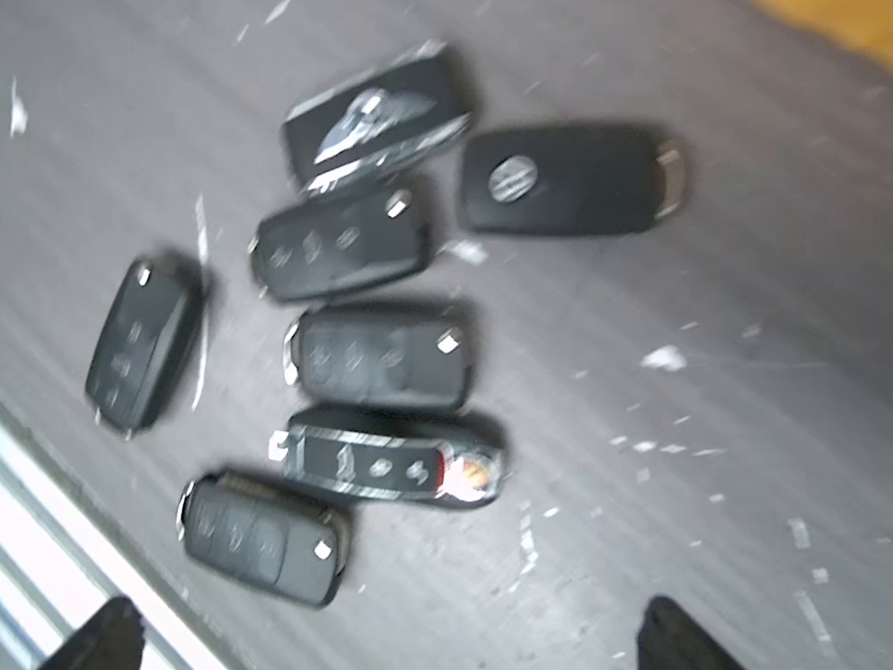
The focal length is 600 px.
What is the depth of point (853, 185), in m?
0.18
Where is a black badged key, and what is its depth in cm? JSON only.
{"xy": [154, 315], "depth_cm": 23.3}
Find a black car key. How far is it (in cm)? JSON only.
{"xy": [273, 540], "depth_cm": 22.3}
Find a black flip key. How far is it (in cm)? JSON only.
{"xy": [339, 244], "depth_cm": 21.3}
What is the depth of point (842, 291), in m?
0.19
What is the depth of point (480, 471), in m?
0.21
